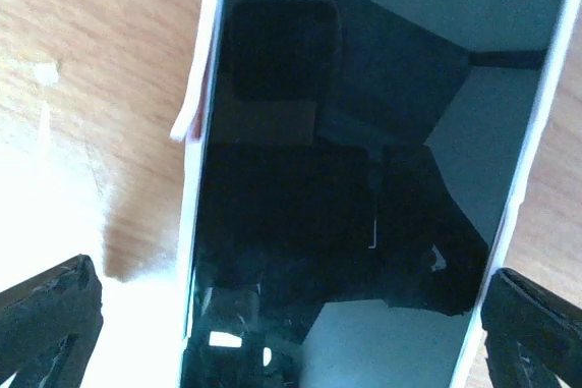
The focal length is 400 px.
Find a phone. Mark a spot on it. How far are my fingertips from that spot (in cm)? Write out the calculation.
Where the fingertips would meet: at (294, 277), depth ≈ 9.6 cm
Phone: at (383, 39), depth ≈ 8.6 cm
Ahead = object depth - fingertip depth = 8.6 - 9.6 = -1.0 cm
Right of the fingertips ≈ 1.9 cm
Down from the fingertips ≈ -5.5 cm
Straight-line distance = √(ahead² + right² + down²) = √((-1.0)² + 1.9² + (-5.5)²) = 5.9 cm
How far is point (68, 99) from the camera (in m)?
0.092
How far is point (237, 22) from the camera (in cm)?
8.4
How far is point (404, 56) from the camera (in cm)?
8.7
